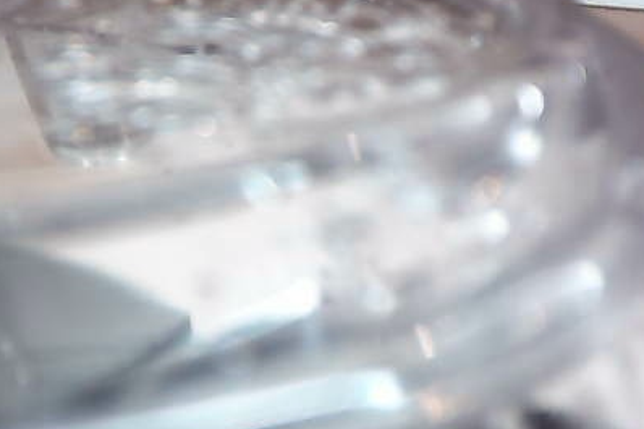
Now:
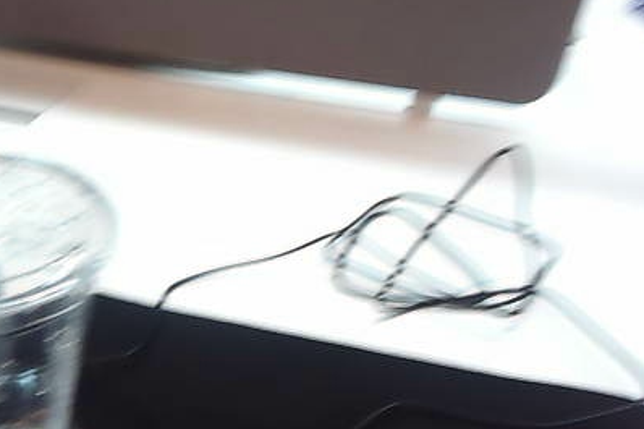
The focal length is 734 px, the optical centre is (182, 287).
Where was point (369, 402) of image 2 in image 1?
out of view
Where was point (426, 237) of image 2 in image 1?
out of view
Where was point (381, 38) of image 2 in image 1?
out of view
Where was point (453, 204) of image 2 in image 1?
out of view
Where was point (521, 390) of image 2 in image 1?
out of view
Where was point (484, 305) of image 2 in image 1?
out of view
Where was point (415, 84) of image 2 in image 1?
out of view
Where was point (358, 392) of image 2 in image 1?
out of view
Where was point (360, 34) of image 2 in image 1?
out of view
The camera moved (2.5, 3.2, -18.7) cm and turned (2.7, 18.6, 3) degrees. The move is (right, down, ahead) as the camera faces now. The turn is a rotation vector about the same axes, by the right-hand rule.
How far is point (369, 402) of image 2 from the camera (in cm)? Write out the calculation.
Same point in image 1: out of view, so can't triangulate
Depth by eye ≈ 37.6 cm
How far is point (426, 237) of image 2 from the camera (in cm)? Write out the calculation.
Same point in image 1: out of view, so can't triangulate
Depth by eye ≈ 50.9 cm
